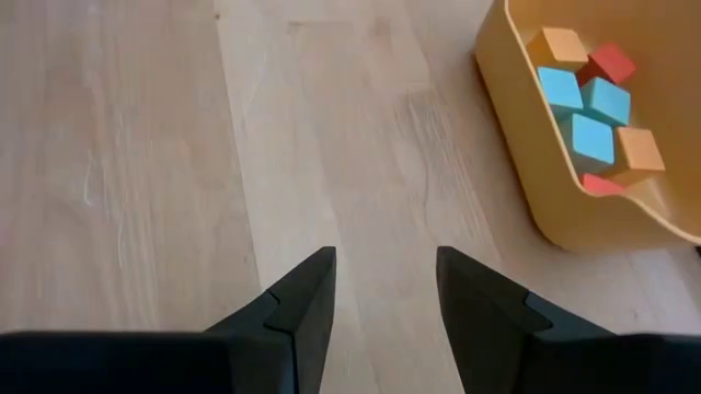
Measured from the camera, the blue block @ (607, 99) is 23.9 cm away.
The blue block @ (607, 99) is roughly 3.3 cm across.
